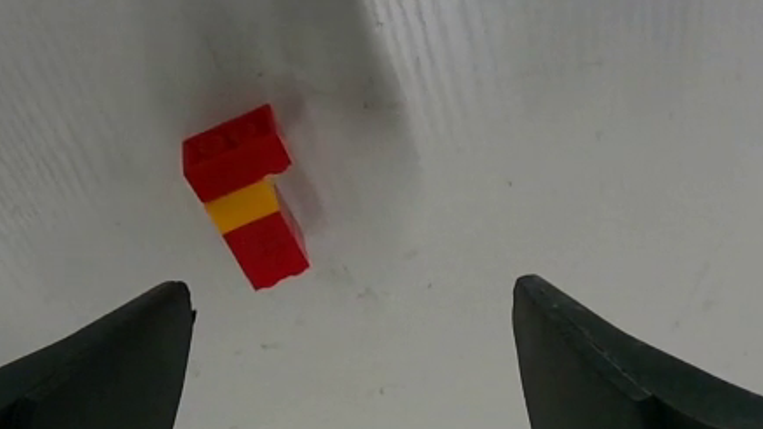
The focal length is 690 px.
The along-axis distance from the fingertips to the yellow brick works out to 2.8 cm.
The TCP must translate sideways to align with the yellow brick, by 2.5 cm to the left.
